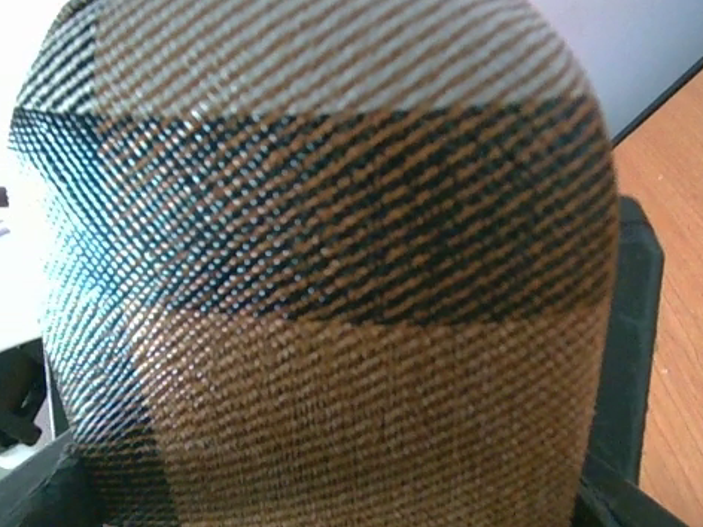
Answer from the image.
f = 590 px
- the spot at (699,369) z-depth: 36.6 cm.
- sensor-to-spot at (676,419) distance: 36.3 cm.
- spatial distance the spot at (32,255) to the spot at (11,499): 2.9 cm.
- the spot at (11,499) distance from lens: 6.4 cm.
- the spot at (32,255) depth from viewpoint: 5.8 cm.
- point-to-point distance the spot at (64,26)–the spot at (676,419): 39.9 cm.
